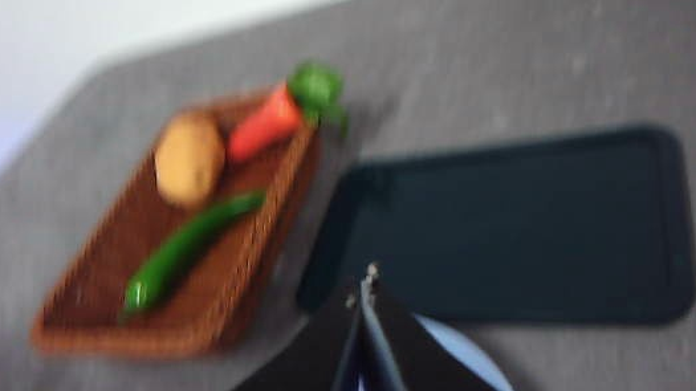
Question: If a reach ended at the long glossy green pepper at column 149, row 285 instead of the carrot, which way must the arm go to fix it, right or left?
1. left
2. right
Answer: 2. right

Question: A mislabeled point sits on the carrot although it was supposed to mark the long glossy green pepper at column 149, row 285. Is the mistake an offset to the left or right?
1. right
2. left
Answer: 1. right

